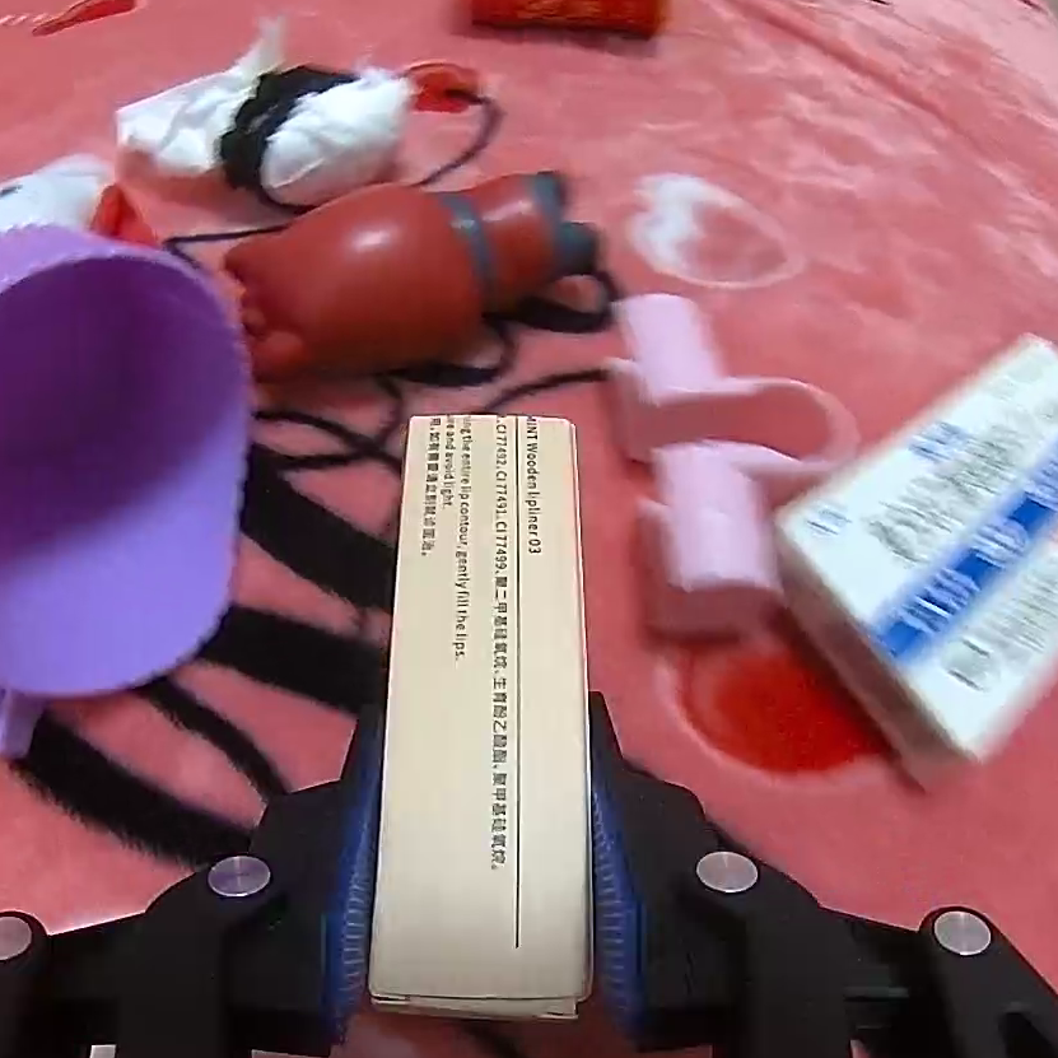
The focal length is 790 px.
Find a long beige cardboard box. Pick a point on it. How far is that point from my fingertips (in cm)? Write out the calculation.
Where the fingertips would meet: pixel (472, 750), depth ≈ 13.1 cm
Long beige cardboard box: pixel (484, 675), depth ≈ 10.5 cm
Forward = object depth - fingertip depth = 10.5 - 13.1 = -2.6 cm
Right of the fingertips ≈ 0.2 cm
Down from the fingertips ≈ -1.7 cm
Straight-line distance = sqrt(forward^2 + right^2 + down^2) = sqrt((-2.6)^2 + 0.2^2 + (-1.7)^2) = 3.1 cm
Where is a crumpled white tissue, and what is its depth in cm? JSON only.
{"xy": [289, 141], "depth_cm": 17.1}
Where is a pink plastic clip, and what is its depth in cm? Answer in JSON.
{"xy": [704, 461], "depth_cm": 13.8}
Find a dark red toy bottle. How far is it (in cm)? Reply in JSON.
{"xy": [405, 275], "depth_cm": 15.4}
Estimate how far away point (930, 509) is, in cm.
13.3
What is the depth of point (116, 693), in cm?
12.9
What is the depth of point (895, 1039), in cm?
6.0
